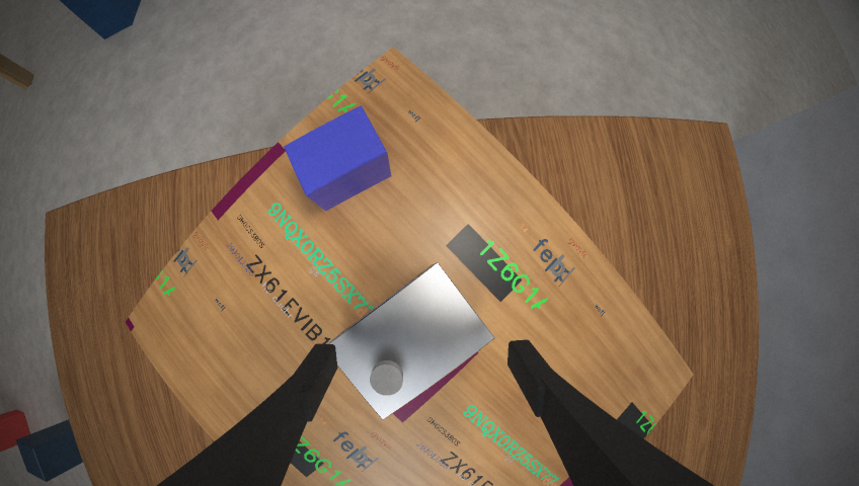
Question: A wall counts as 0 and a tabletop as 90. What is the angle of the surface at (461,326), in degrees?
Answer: 90 deg

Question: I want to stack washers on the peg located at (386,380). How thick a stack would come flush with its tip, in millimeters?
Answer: 9 mm

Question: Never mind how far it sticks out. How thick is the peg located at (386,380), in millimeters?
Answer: 18 mm

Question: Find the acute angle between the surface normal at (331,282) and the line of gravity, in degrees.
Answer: 0 deg

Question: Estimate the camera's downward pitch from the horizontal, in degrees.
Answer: 84 deg

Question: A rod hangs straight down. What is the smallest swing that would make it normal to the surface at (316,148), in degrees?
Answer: 0 deg

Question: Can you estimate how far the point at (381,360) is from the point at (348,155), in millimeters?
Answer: 119 mm

